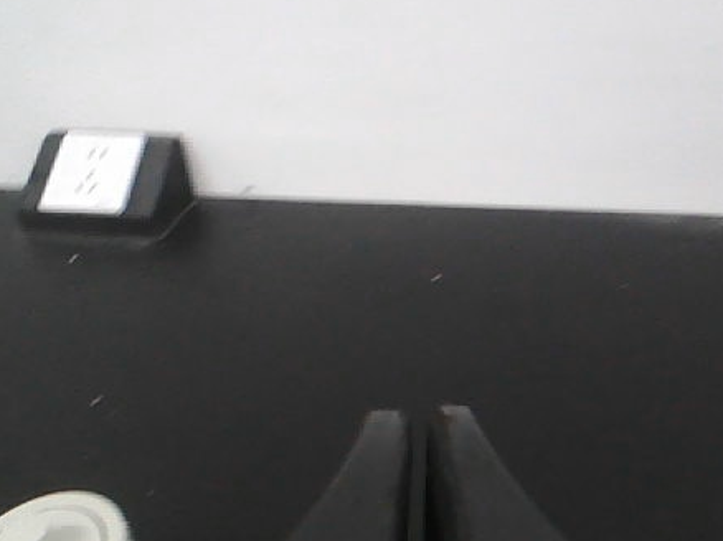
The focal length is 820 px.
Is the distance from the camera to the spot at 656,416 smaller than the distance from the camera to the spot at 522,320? yes
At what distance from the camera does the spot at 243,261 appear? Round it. 75 centimetres
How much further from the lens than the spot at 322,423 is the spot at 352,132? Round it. 22 centimetres
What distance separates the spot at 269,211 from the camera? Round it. 82 centimetres
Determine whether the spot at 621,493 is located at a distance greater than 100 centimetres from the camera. no
